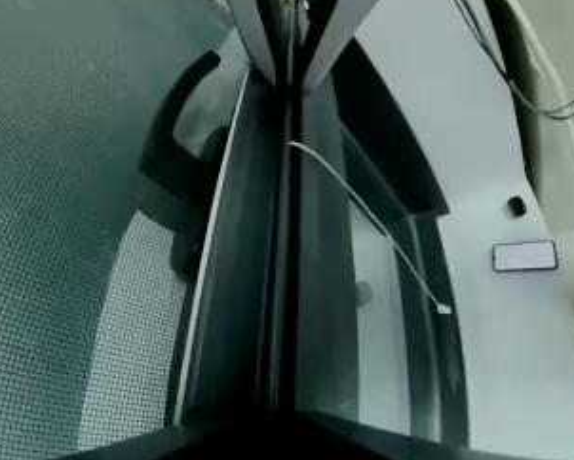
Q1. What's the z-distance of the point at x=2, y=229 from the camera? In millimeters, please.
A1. 107 mm

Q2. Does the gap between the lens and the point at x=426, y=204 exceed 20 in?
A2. yep

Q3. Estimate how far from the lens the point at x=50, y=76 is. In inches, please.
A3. 5.9 in

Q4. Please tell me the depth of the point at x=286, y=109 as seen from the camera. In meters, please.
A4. 0.199 m

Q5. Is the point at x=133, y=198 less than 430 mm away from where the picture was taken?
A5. yep

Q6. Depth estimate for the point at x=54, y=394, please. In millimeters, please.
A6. 99 mm

